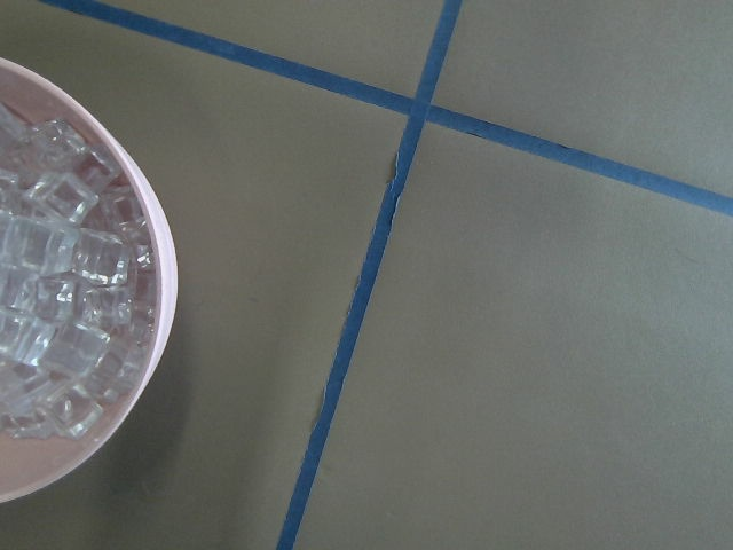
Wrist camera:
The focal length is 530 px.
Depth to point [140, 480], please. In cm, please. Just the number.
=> 33
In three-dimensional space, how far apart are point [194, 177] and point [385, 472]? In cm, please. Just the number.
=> 22
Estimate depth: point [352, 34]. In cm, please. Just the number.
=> 31
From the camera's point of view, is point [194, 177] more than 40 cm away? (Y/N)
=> N
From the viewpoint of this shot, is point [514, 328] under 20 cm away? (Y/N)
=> N
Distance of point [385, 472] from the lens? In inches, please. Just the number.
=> 13
